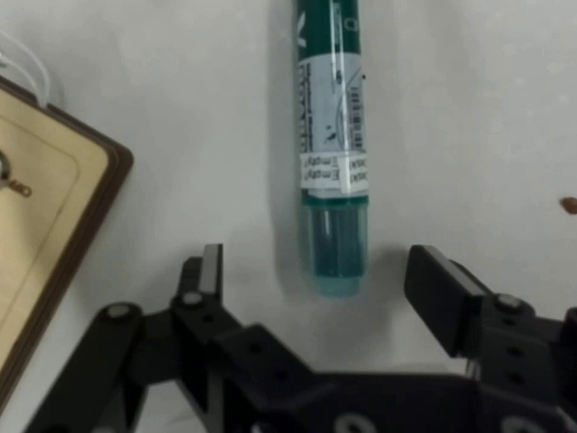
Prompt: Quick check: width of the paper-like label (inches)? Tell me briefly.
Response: Roughly 0.8 in.

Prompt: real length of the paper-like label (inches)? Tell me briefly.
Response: About 1.8 in.

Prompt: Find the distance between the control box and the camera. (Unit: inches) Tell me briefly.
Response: Depth: 5.8 in.

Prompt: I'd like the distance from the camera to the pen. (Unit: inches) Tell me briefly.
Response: 5.6 in or so.

